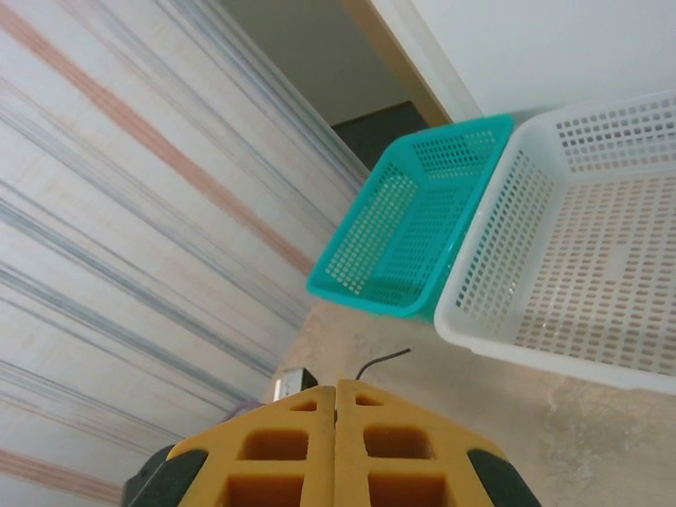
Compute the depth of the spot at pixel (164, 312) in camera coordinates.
about 28.9 inches
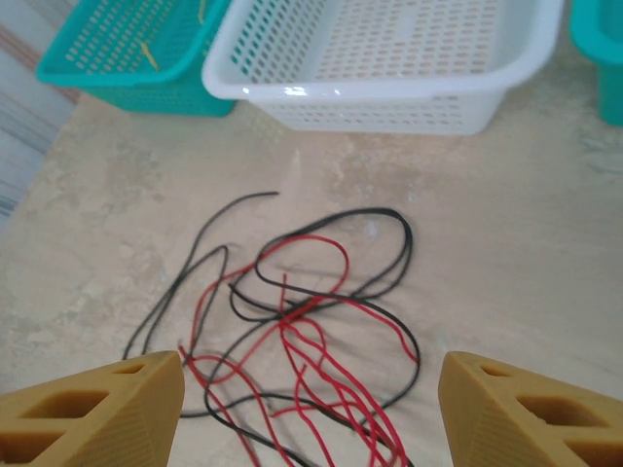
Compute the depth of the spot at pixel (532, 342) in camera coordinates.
about 10.0 inches
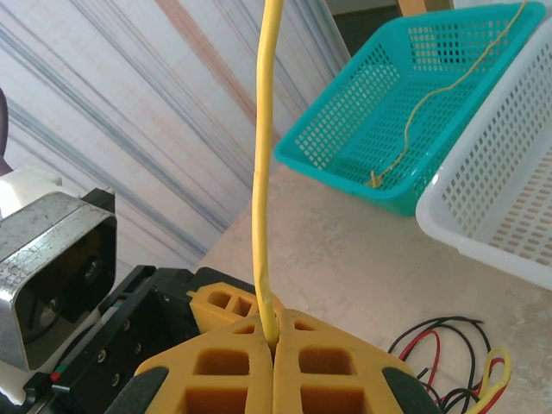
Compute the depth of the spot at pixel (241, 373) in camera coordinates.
about 2.8 inches
